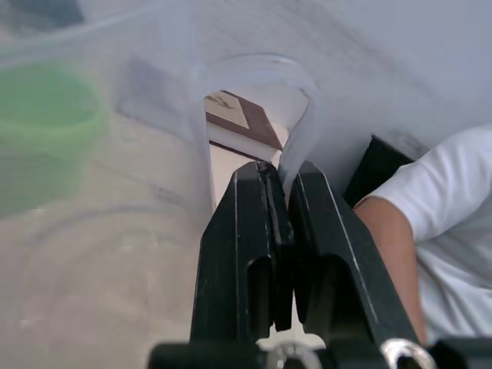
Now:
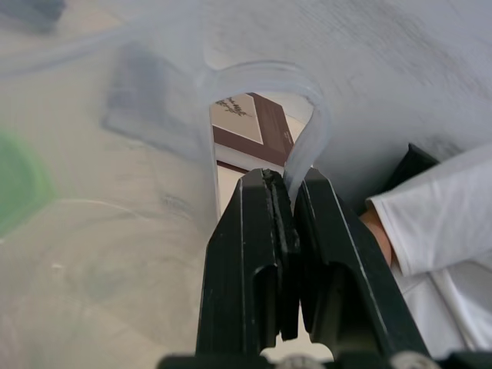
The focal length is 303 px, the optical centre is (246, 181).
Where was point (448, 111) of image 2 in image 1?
[402, 107]
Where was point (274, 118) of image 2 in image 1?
[257, 114]
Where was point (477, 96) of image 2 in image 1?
[423, 93]
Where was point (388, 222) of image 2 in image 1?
hidden
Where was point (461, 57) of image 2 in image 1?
[404, 61]
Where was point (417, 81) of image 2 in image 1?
[372, 82]
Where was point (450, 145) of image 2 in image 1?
[408, 138]
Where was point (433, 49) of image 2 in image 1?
[381, 55]
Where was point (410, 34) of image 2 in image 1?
[361, 43]
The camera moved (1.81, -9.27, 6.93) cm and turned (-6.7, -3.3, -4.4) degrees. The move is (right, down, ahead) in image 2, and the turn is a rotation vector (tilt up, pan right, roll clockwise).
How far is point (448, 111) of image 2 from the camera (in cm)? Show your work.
Same point in image 1: (402, 107)
Lens distortion: small
Without the rotation = (402, 107) rotated by (6.7, 3.3, 4.4) degrees = (438, 79)
Shift in y = 79 - 111 = -32 px
Pixels from centre = 79 - 181 = -102 px
Depth = (focal length * move down - pixels from centre * move ahead) / shift = (303 * (-9.27) - (-102) * 6.93) / (-32) = (-2808.81 - (-706.86)) / (-32) = -2101.95 / (-32) = 65.7 cm
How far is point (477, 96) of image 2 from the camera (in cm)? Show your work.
Same point in image 1: (423, 93)
Lens distortion: small
Without the rotation = (423, 93) rotated by (6.7, 3.3, 4.4) degrees = (463, 65)
Shift in y = 65 - 96 = -31 px
Pixels from centre = 65 - 181 = -116 px
Depth = (focal length * move down - pixels from centre * move ahead) / shift = (303 * (-9.27) - (-116) * 6.93) / (-31) = (-2808.81 - (-803.88)) / (-31) = -2004.93 / (-31) = 64.7 cm
